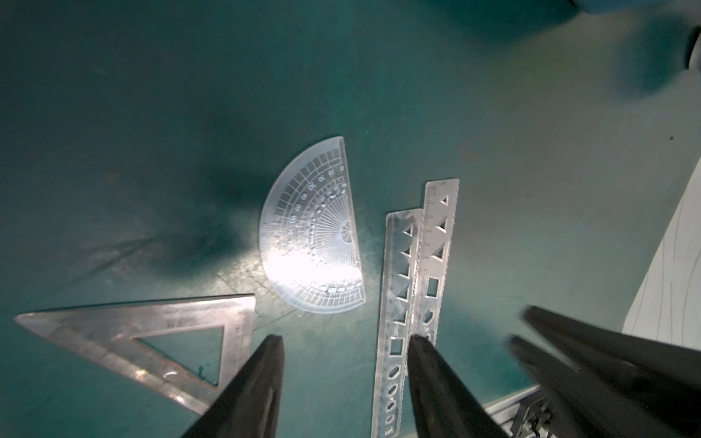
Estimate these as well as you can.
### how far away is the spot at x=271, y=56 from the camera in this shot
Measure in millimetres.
108 millimetres

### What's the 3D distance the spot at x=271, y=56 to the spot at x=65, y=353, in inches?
5.8 inches

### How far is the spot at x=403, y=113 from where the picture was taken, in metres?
0.145 metres

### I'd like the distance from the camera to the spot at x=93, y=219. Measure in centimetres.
9.6 centimetres

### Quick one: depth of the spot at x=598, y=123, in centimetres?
25.1 centimetres

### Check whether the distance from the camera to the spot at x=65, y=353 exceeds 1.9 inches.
yes

